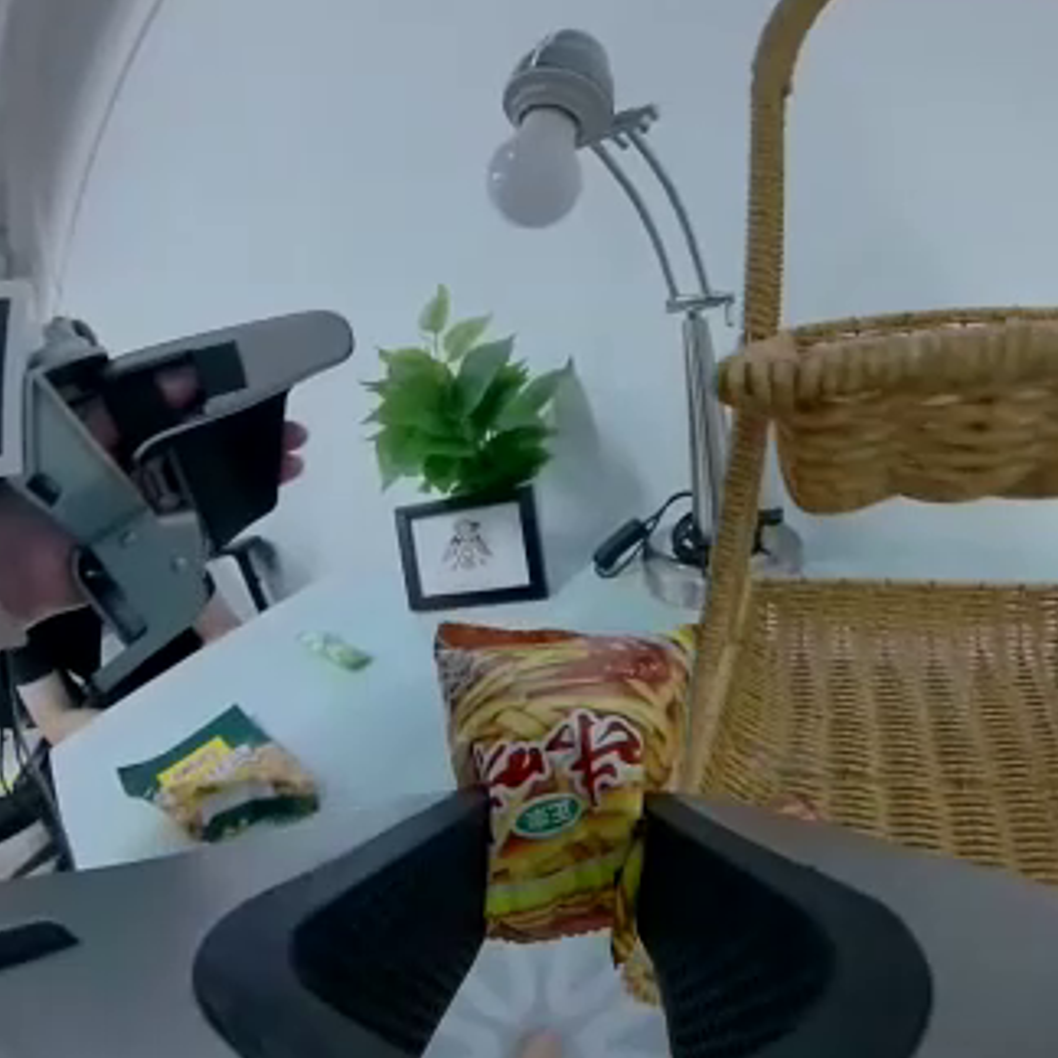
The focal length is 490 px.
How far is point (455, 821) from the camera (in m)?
0.086
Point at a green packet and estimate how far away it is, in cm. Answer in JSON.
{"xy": [223, 782], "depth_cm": 26.0}
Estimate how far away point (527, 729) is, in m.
0.096
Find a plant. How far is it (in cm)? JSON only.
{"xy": [465, 416], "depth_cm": 41.3}
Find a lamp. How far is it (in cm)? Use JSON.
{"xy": [556, 96], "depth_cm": 19.4}
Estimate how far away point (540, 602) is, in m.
0.478
